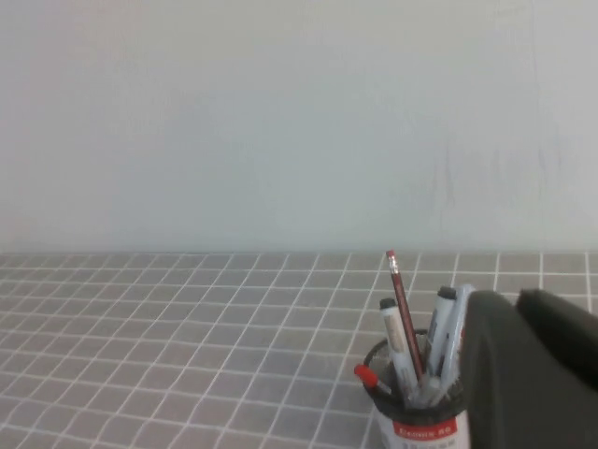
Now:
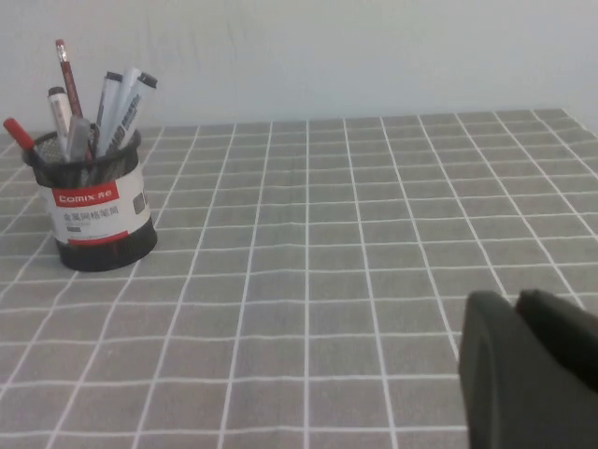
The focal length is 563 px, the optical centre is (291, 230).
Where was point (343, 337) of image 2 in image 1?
out of view
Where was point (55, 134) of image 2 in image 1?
[386, 343]
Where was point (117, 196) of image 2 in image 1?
[455, 431]
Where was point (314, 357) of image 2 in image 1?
out of view
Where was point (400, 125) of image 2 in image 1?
out of view
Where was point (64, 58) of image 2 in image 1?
[395, 269]
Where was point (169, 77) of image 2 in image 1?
[467, 207]
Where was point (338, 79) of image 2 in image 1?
out of view
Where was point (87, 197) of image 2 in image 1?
[427, 434]
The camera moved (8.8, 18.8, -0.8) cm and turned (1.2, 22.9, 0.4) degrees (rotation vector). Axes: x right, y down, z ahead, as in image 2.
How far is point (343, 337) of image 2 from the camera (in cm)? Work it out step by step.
Match in image 1: out of view, so can't triangulate
Depth ≈ 38.8 cm
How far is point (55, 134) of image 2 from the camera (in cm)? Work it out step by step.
Match in image 1: (386, 343)
Lens distortion: small
Corrected for the turn = (386, 343) rotated by (-1.2, -22.9, -0.4) degrees = (158, 357)
Parallax in y = 357 − 134 = 223 px
Pixels from centre = 357 − 230 = 127 px
Depth = (focal length × move down − pixels from centre × move ahead) / parallax = (563 × 18.8 − 127 × (-0.8)) / 223 = (10584.4 − (-101.6)) / 223 = 10686 / 223 = 47.9 cm
